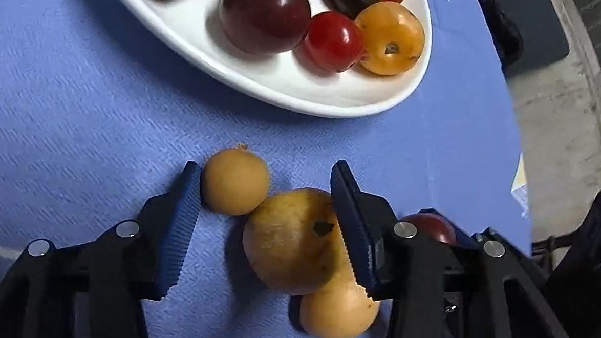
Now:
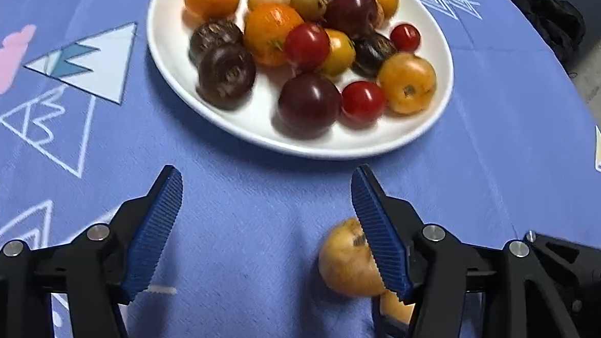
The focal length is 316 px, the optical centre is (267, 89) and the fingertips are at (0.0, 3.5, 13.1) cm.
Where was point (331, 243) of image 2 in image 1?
[267, 220]
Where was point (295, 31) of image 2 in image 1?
out of view
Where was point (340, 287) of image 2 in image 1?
[268, 276]
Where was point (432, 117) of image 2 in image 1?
[406, 90]
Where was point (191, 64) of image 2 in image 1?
out of view
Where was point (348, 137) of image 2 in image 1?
[302, 79]
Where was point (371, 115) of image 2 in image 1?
[341, 63]
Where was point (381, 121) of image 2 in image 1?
[346, 72]
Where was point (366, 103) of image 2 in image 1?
[339, 44]
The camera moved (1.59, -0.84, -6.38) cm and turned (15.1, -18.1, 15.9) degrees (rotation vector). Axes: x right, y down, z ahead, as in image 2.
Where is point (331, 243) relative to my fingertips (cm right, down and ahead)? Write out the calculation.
Match in image 1: (267, 220)
Lens distortion: noticeable, but triangulation still works here
Without the rotation = (267, 220) rotated by (-15.1, 18.1, -15.9) degrees = (439, 326)
Shift in x = 439 - 331 = 108 px
Pixels from centre = 439 - 267 = 172 px
Depth = (focal length · move right - pixels from centre · move ahead) / shift = (316 · 1.59 - 172 · (-6.38)) / 108 = (502.44 - (-1097.36)) / 108 = 1599.8 / 108 = 14.8 cm
Right of the camera ≈ 3.3 cm
Down from the camera ≈ 8.0 cm
From the fingertips = (right, down, depth) - fingertips = (3.3, 8.0, 14.8) - (0.0, 3.5, 13.1) = (3.3, 4.5, 1.7) cm
Between the fingers? no
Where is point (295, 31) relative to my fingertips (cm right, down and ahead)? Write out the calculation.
Match in image 1: out of view, so can't triangulate
Depth ≈ 19.2 cm
Right of the camera = (x - centre x) · depth / focal length = (295 - 267) · 19.2 / 316 = 1.7 cm
Down from the camera = (y - centre y) · depth / focal length = (31 - 89) · 19.2 / 316 = -3.5 cm
From the fingertips = (right, down, depth) - fingertips = (1.7, -3.5, 19.2) - (0.0, 3.5, 13.1) = (1.7, -7.0, 6.1) cm
Between the fingers? no
